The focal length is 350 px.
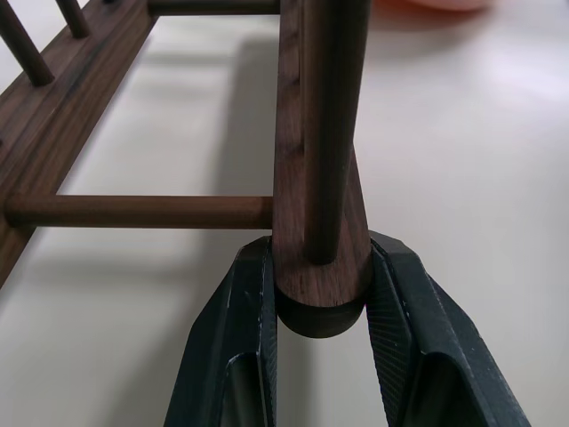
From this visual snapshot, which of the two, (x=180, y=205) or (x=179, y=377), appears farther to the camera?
(x=180, y=205)

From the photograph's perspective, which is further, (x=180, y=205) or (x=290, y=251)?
(x=180, y=205)

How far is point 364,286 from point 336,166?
2.9 centimetres

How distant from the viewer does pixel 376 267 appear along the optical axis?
0.079m

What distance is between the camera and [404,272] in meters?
0.072

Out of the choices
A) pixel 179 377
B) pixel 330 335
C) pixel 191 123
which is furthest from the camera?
pixel 191 123

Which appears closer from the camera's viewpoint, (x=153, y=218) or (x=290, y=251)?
(x=290, y=251)

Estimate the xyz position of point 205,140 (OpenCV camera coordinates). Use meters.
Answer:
(-0.040, -0.038, 0.178)

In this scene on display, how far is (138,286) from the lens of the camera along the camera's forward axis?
125 millimetres

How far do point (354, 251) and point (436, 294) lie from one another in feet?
0.070

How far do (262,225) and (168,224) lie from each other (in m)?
0.029

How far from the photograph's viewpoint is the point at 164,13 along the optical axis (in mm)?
206

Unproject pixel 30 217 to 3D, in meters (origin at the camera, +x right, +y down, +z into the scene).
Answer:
(-0.081, 0.000, 0.112)

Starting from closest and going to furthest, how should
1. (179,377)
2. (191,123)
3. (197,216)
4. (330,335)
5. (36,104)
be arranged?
(179,377) → (330,335) → (197,216) → (36,104) → (191,123)

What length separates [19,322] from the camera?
116 millimetres

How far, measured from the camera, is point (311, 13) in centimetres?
4.9

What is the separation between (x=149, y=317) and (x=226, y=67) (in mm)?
164

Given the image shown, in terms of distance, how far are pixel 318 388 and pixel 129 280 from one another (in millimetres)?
75

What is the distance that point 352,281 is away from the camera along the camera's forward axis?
0.078 metres

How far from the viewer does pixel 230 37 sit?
0.245 m

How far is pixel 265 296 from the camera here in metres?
0.069

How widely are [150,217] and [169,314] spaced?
0.116ft

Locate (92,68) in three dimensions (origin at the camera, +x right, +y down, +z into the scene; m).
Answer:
(-0.084, -0.065, 0.153)
